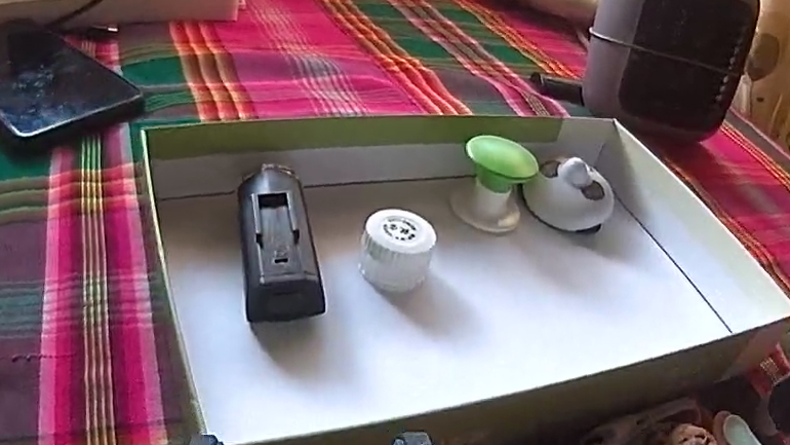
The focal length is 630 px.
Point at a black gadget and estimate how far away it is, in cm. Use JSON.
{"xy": [278, 247], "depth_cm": 21.4}
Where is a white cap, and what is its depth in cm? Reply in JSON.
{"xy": [396, 247], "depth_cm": 22.4}
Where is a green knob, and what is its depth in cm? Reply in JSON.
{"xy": [499, 185], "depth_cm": 26.0}
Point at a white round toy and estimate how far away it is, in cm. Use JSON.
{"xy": [570, 200], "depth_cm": 27.1}
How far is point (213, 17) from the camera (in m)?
0.414
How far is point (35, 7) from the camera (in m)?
0.375
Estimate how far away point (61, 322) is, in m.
0.207
